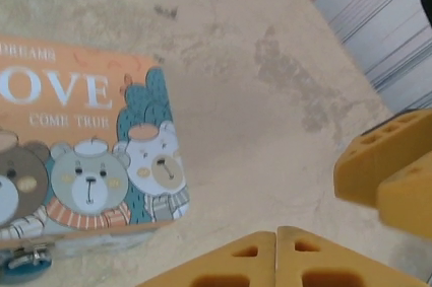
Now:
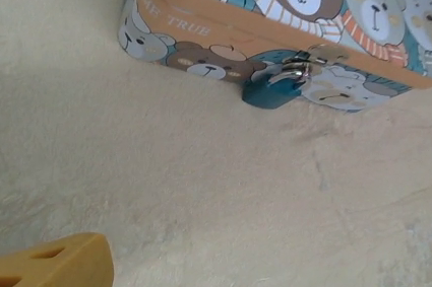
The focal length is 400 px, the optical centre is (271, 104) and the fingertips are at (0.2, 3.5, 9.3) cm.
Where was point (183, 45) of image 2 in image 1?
out of view
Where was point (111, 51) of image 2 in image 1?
out of view
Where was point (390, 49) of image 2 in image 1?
[108, 214]
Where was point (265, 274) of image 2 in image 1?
out of view
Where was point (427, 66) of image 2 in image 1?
[155, 212]
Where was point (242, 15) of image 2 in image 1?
out of view
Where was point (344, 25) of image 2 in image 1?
[47, 215]
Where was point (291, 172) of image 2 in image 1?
out of view
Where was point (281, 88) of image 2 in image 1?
[22, 270]
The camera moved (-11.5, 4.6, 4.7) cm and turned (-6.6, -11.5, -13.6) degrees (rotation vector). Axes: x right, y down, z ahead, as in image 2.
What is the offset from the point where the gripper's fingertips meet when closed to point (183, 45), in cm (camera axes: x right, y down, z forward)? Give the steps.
Same point in image 1: out of view, so can't triangulate
Depth ≈ 18.7 cm
Right of the camera = (x - centre x) · depth / focal length = (183 - 271) · 18.7 / 400 = -4.1 cm
Down from the camera = (y - centre y) · depth / focal length = (45 - 104) · 18.7 / 400 = -2.8 cm
From the fingertips = (right, down, depth) - fingertips = (-4.1, -2.8, 18.7) - (0.2, 3.5, 9.3) = (-4.3, -6.3, 9.4) cm
Between the fingers? no
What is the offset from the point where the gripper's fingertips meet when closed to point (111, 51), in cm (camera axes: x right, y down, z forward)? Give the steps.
Same point in image 1: out of view, so can't triangulate
Depth ≈ 19.7 cm
Right of the camera = (x - centre x) · depth / focal length = (111 - 271) · 19.7 / 400 = -7.9 cm
Down from the camera = (y - centre y) · depth / focal length = (51 - 104) · 19.7 / 400 = -2.6 cm
From the fingertips = (right, down, depth) - fingertips = (-7.9, -2.6, 19.7) - (0.2, 3.5, 9.3) = (-8.1, -6.1, 10.4) cm
Between the fingers? no
